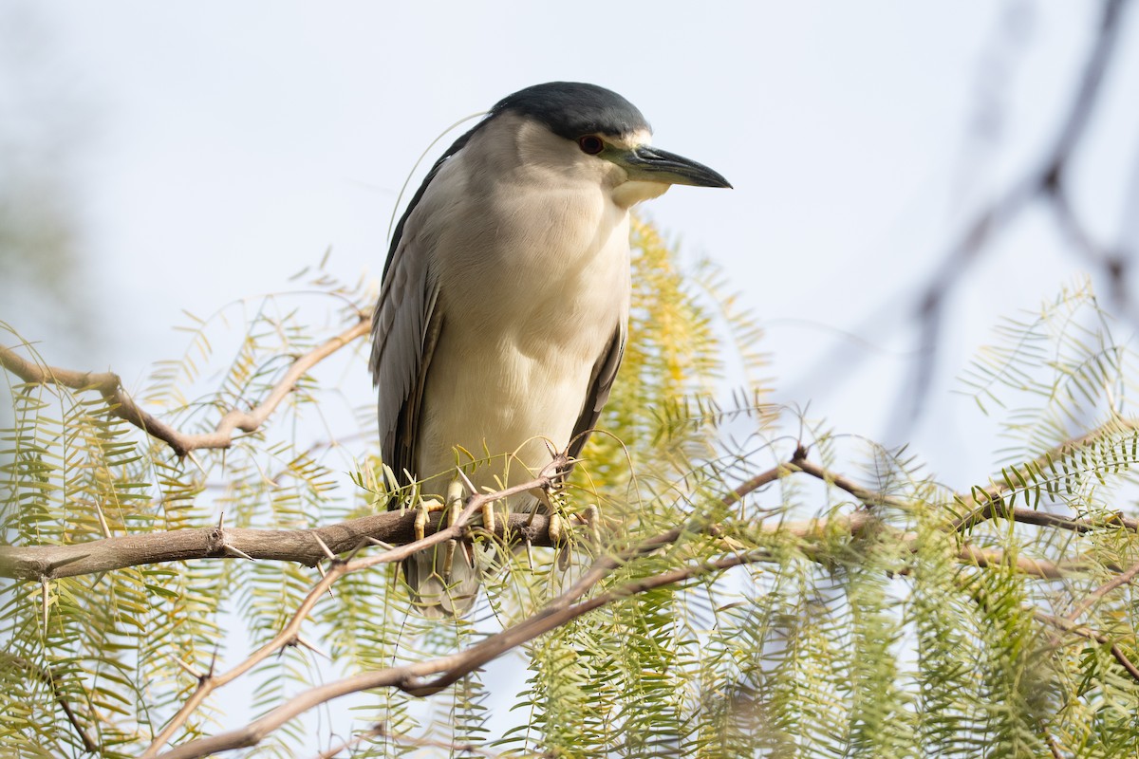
Of the point at x=734, y=553 and the point at x=459, y=260, which sits deeper in the scene? Reply in plain English. The point at x=459, y=260 sits farther back.
From where this photo was taken, how far away is the black-crowned night heron? Reply in plain English. Looks like 111.1cm.
Check whether the distance from the camera to the point at x=503, y=278 is below 58cm. No
How far away from the viewer does the point at x=1130, y=638 sit? Reply in plain English. Looks like 70.2cm.
What is the direct line distance between the black-crowned night heron @ x=512, y=301 and the point at x=459, y=260? Reply in plain English. Best guess: 4.8cm.
dist the point at x=503, y=278 to the point at x=1130, y=638? Reply in plain English. My estimate is 53.2cm.
